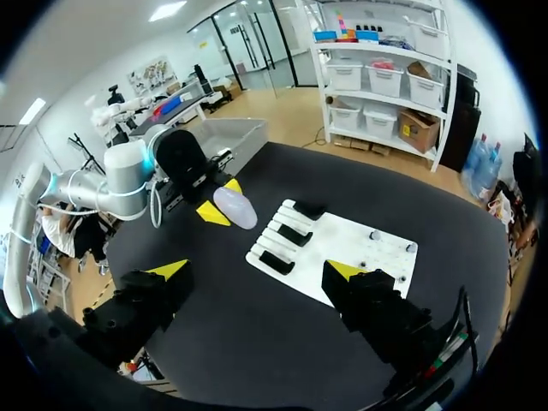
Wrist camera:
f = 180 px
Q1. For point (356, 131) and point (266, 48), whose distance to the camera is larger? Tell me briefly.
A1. Point (266, 48) is deeper.

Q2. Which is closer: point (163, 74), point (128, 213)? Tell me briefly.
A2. Point (128, 213) is the nearer one.

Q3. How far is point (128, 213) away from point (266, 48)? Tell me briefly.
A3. Looks like 3.67 meters.

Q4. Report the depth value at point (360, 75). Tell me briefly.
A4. Its depth is about 0.99 meters.

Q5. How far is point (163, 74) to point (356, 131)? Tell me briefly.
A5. Roughly 4.23 meters in a straight line.

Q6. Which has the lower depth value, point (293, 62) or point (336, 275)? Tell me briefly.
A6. The nearer one is point (336, 275).

